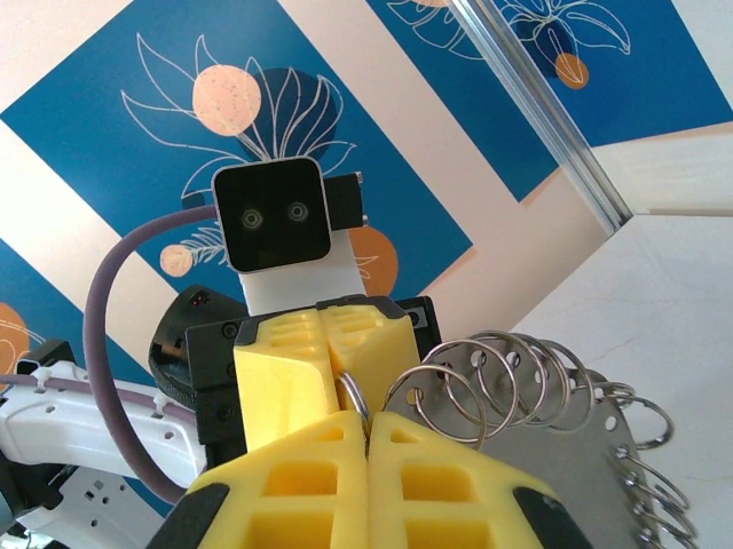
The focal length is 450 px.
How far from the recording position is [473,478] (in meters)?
0.067

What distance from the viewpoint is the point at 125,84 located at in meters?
0.643

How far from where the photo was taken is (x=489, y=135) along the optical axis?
0.753 m

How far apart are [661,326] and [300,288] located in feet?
1.667

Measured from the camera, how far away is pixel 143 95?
0.649m

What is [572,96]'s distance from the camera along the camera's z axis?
2.296 feet

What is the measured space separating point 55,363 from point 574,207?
2.584 feet

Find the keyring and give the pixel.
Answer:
(493, 378)

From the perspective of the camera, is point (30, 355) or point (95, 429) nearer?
point (95, 429)

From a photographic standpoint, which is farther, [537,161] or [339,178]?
[537,161]

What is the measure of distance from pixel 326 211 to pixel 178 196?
1.878 feet

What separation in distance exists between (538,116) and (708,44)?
0.924 feet

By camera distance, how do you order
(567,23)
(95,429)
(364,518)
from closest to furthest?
1. (364,518)
2. (95,429)
3. (567,23)

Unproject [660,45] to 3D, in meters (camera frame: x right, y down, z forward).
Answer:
(0.346, -0.268, 0.520)

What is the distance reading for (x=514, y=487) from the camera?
6.3 centimetres

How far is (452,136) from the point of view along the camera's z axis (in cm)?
74.2

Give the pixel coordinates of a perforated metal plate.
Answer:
(573, 492)

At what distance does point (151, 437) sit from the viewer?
28.8 cm

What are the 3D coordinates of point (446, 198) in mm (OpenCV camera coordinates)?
(137, -128, 755)
